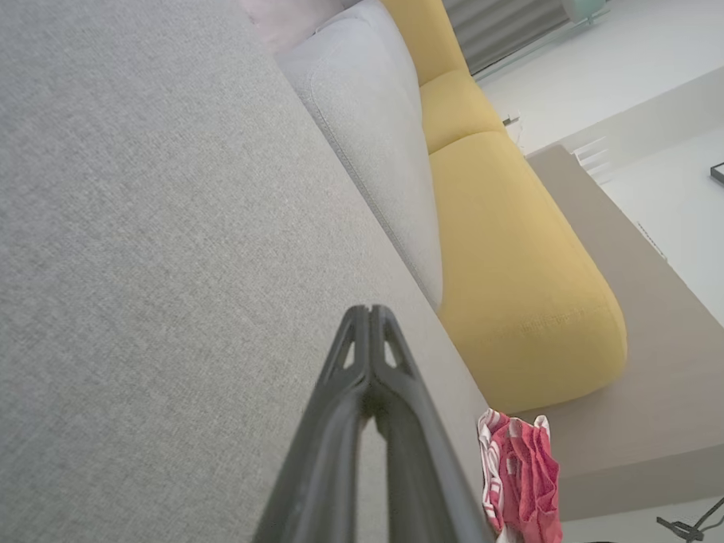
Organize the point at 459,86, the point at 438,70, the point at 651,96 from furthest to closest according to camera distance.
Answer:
the point at 438,70 → the point at 459,86 → the point at 651,96

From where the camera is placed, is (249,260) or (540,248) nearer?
(249,260)

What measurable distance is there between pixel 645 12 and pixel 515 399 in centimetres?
293.6

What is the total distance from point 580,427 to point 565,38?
3.045 meters

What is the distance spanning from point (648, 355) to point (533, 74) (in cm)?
238.2

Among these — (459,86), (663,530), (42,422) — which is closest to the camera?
(42,422)

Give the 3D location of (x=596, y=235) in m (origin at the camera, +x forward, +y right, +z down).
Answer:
(1.299, 0.790, -0.121)

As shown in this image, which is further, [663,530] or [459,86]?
[459,86]

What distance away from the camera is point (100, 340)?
0.152 meters

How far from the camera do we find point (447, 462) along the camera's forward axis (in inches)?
2.36

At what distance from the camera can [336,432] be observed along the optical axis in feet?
0.215

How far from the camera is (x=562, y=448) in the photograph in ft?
2.788

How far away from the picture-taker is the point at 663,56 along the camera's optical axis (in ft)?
6.316

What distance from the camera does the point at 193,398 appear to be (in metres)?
0.177

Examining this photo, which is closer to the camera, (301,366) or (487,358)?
(301,366)

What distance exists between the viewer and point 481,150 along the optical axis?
1473 mm

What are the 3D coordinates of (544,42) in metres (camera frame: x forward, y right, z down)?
(3.021, 1.416, -1.782)

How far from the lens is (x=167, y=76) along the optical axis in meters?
0.234

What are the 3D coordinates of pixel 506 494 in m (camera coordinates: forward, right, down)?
(0.470, 0.180, 0.278)

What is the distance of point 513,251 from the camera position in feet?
3.141

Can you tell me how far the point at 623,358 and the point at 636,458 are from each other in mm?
208

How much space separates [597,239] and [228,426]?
1.397m

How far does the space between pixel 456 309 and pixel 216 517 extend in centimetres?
78.2
